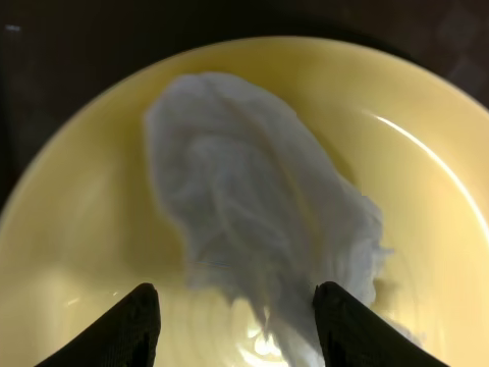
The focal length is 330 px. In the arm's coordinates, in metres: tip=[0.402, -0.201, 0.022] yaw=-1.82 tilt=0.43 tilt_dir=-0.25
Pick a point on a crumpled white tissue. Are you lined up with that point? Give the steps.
Crumpled white tissue: pixel (252, 204)
Spot straight below the gripper: (230, 289)
Offset right in the picture ~ 0.005 m
Offset up in the picture ~ 0.027 m
Picture right, in the arm's axes = (cos(yaw), sin(yaw)) = (cos(-1.82), sin(-1.82)) = (-0.247, -0.969)
Picture up, in the arm's axes = (-sin(yaw), cos(yaw)) = (0.969, -0.247)
Move = offset right * picture right + offset up * picture up = 0.005 * (-0.247, -0.969) + 0.027 * (0.969, -0.247) = (0.025, -0.012) m
Target = tip + move = (0.402, -0.201) + (0.025, -0.012) = (0.427, -0.213) m
Distance to move = sqrt(0.025**2 + (-0.012)**2) = 0.028 m
Lined up (within 0.02 m)? 0.028 >= 0.02, so no
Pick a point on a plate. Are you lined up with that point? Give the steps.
Plate: pixel (58, 224)
Spot straight below the gripper: (230, 289)
Offset right in the picture ~ -0.054 m
Offset up in the picture ~ 0.020 m
Picture right, in the arm's axes = (cos(yaw), sin(yaw)) = (cos(-1.82), sin(-1.82)) = (-0.247, -0.969)
Picture up, in the arm's axes = (-sin(yaw), cos(yaw)) = (0.969, -0.247)
Move = offset right * picture right + offset up * picture up = -0.054 * (-0.247, -0.969) + 0.020 * (0.969, -0.247) = (0.033, 0.047) m
Target = tip + move = (0.402, -0.201) + (0.033, 0.047) = (0.435, -0.154) m
Distance to move = sqrt(0.033**2 + 0.047**2) = 0.057 m
Lined up (within 0.02 m)? 0.057 >= 0.02, so no
